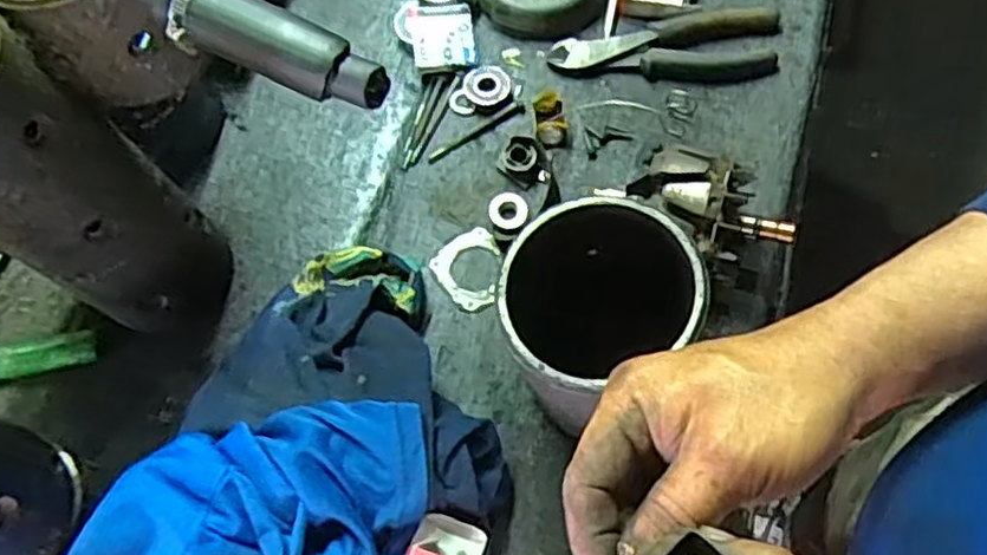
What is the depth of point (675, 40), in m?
0.61
